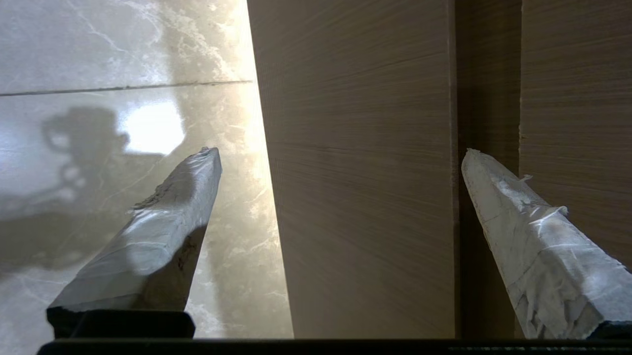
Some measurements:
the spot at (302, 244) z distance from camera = 325mm
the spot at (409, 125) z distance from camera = 178mm
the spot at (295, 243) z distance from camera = 346mm
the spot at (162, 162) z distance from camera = 552mm
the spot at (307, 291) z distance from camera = 344mm
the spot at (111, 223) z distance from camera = 515mm
